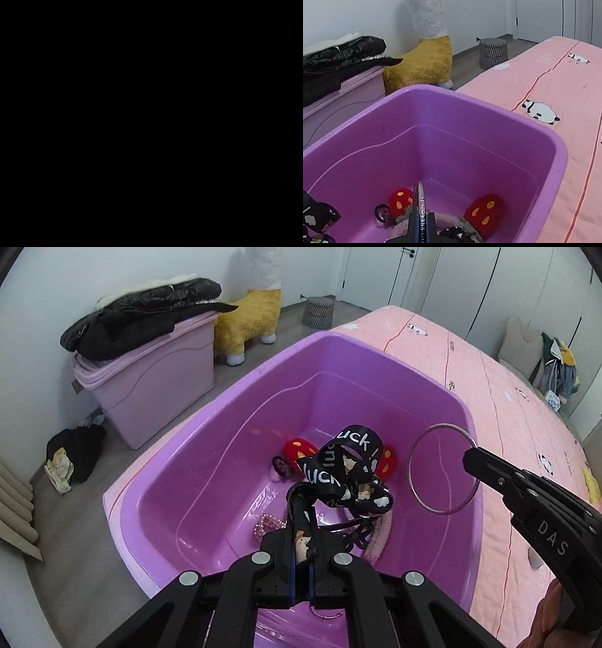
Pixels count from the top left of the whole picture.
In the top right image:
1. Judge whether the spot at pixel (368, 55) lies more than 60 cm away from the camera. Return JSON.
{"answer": true}
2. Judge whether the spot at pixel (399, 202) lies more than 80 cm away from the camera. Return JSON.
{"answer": false}
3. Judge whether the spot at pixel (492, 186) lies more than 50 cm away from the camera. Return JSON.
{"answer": false}
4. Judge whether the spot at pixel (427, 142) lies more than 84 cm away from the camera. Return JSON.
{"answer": false}
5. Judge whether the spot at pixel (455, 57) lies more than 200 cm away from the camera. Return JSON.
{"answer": true}
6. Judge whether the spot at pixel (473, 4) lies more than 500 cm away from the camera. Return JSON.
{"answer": false}
